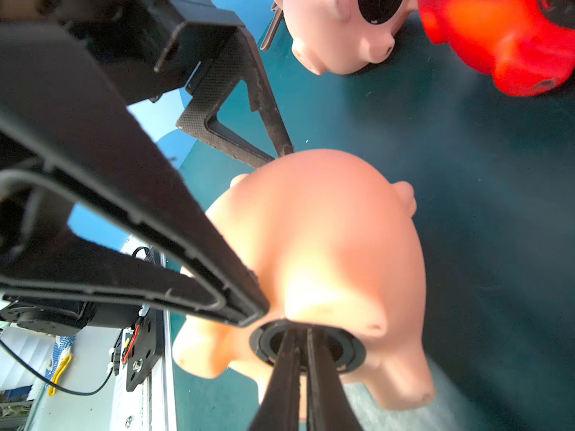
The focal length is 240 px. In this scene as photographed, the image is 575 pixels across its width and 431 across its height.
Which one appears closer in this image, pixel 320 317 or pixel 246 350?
pixel 320 317

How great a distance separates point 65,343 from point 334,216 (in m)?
0.79

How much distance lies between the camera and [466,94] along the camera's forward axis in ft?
0.50

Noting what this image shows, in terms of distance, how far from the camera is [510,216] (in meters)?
0.12

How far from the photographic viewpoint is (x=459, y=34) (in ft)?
0.39

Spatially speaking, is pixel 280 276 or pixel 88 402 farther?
pixel 88 402

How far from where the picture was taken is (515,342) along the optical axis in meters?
0.10

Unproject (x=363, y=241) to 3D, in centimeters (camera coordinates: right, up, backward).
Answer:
(2.6, -0.8, -8.2)

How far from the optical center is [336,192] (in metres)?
0.09

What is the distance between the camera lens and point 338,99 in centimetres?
24.3

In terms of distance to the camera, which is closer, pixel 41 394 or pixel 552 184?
pixel 552 184

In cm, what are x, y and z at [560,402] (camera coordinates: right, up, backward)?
(10.0, -6.4, -8.8)

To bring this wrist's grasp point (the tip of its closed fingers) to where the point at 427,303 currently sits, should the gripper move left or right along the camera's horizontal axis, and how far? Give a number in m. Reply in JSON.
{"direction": "right", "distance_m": 0.071}

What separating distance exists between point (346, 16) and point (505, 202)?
6.54 inches

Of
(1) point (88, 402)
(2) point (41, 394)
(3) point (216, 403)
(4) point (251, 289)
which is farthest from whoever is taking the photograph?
(2) point (41, 394)

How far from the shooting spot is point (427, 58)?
185 mm

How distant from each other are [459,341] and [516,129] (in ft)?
0.36

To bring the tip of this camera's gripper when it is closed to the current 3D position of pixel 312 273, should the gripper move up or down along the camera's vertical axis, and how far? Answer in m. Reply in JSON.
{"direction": "up", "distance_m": 0.030}

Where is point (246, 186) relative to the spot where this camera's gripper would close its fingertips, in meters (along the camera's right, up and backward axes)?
(-0.021, 0.058, -0.005)

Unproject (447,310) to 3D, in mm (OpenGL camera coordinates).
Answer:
(81, -45, -120)

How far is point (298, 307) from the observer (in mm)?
76

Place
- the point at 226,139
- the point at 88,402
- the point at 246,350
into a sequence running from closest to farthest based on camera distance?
the point at 246,350
the point at 226,139
the point at 88,402

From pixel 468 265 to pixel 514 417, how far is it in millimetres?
57

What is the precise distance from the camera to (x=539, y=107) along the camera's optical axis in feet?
0.40

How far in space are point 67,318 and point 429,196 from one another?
1.340 ft

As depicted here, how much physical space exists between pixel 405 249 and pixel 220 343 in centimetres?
7.8

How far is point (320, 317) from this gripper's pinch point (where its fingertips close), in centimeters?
2.8
